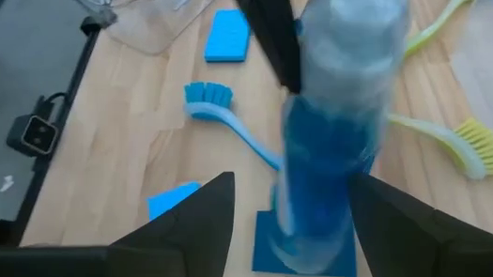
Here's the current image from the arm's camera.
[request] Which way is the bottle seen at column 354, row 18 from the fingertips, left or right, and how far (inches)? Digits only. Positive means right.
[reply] 0.6
